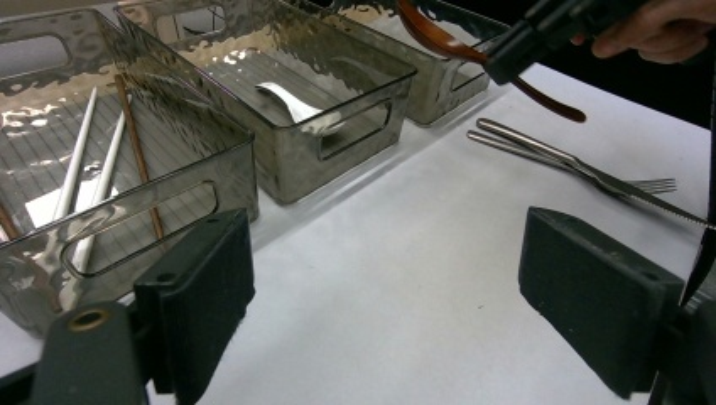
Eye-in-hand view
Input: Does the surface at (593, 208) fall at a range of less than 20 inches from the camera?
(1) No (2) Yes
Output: (2)
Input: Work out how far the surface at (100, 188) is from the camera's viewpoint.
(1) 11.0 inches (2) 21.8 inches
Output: (1)
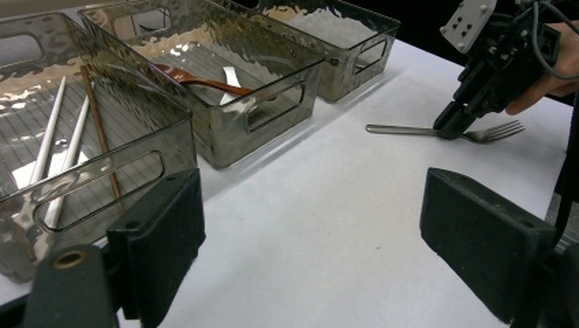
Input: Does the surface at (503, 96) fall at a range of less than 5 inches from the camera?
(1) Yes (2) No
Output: (2)
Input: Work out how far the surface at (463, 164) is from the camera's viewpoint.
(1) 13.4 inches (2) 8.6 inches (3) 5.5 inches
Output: (1)
